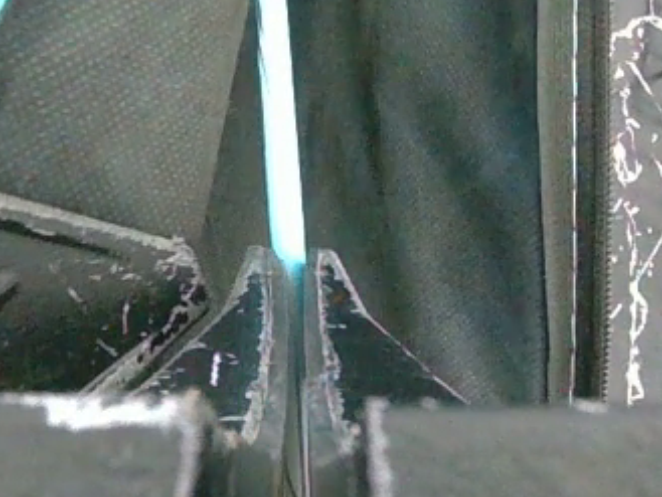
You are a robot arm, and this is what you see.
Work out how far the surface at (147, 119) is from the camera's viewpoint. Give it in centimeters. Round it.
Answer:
About 12 cm
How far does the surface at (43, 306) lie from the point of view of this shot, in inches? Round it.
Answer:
About 4 in
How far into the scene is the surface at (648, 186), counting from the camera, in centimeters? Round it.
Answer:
About 38 cm
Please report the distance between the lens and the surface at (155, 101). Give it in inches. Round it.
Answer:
About 5 in
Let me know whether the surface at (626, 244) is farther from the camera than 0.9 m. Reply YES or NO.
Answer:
NO
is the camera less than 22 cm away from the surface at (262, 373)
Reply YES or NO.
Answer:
YES
